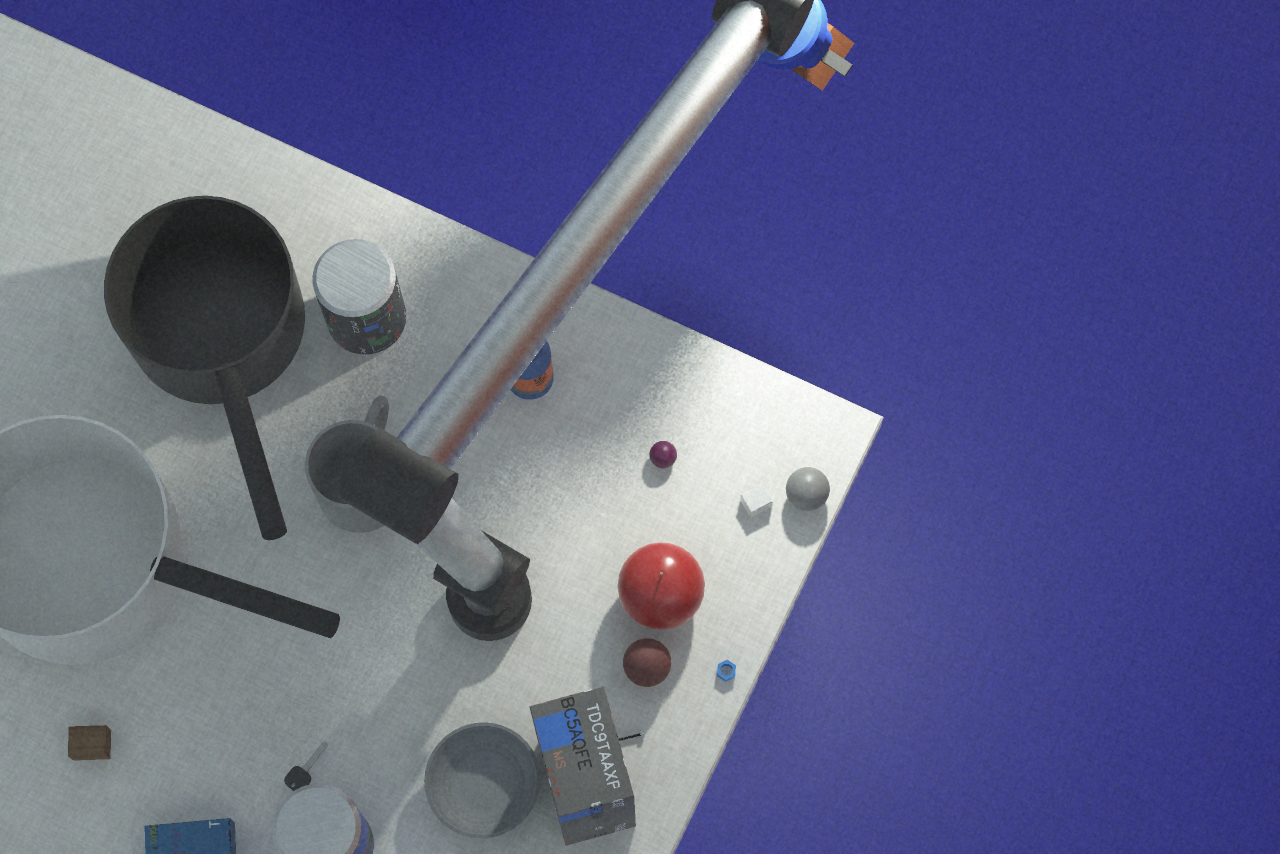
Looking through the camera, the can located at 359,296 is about 2.25 m away.
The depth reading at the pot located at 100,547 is 2.29 m.
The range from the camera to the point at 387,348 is 2.35 m.
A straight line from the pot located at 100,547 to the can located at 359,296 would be 0.33 m long.
